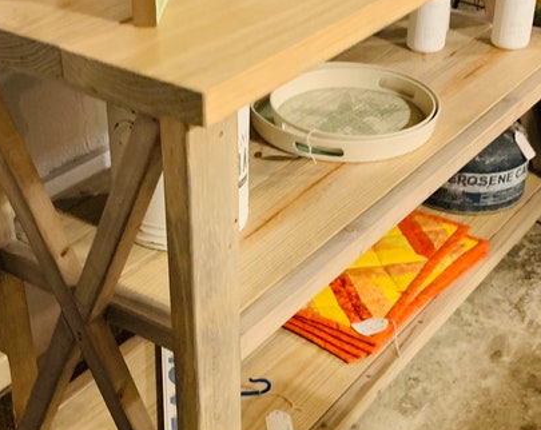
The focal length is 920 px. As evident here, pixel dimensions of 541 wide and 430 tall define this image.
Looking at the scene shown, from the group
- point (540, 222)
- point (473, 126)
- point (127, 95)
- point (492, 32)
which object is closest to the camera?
point (127, 95)

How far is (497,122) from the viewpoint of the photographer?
170 cm

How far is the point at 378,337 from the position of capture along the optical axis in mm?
1669

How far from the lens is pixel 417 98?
66.9 inches

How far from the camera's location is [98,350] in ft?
3.89

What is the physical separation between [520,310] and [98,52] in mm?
1370

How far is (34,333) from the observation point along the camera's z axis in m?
1.61

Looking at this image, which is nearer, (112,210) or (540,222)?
(112,210)

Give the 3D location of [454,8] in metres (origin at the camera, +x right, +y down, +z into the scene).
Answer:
(0.46, -0.52, 2.34)

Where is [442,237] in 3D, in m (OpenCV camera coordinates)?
(0.36, 0.05, 1.95)

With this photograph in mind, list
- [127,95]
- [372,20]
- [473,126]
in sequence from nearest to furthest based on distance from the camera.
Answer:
[127,95], [372,20], [473,126]

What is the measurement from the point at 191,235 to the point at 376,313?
2.65 feet

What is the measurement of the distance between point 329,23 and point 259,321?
15.0 inches

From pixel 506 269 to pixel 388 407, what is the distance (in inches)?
23.9

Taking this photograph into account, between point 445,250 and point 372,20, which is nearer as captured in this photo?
point 372,20

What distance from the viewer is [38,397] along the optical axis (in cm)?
135

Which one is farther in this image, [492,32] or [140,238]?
[492,32]

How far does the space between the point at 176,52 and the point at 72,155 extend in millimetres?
636

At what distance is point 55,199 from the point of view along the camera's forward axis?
1458 millimetres

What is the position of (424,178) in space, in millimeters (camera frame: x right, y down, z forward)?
(249, -59, 1500)

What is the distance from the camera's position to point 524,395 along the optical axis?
5.85 ft

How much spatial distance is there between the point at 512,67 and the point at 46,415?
3.80 feet

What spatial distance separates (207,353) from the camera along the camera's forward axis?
3.52 feet
